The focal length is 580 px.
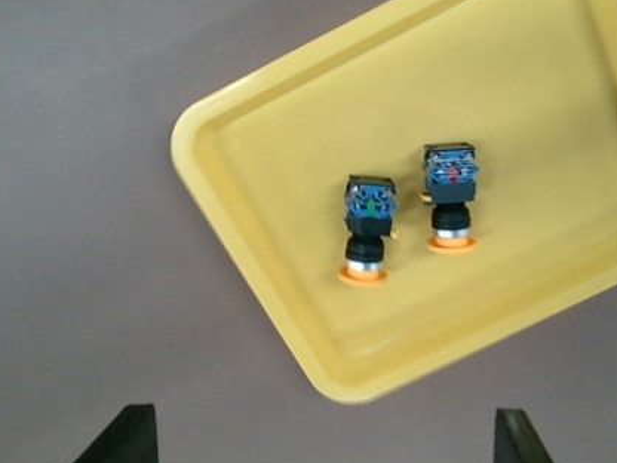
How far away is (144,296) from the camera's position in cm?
47.1

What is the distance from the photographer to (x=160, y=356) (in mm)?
489

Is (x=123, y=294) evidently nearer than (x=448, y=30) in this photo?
No

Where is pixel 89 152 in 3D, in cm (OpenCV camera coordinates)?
(-15.8, -5.8, 43.4)

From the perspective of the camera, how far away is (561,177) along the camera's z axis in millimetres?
423

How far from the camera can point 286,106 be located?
41.4 centimetres

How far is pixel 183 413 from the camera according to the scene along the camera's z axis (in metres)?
0.507

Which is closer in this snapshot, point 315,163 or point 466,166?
point 466,166

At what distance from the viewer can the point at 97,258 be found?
46.2cm

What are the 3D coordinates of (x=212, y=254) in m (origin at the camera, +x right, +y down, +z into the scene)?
(-0.073, 0.018, 0.457)

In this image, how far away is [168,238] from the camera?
1.490ft

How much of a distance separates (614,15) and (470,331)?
25.4cm

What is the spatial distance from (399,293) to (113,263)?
0.738ft

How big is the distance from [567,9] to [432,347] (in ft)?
0.891

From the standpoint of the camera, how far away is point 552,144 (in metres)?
0.415

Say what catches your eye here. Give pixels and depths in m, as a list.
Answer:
- tray (337, 376): 0.466 m

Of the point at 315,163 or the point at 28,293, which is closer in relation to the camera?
the point at 315,163

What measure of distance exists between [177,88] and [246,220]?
0.107 meters
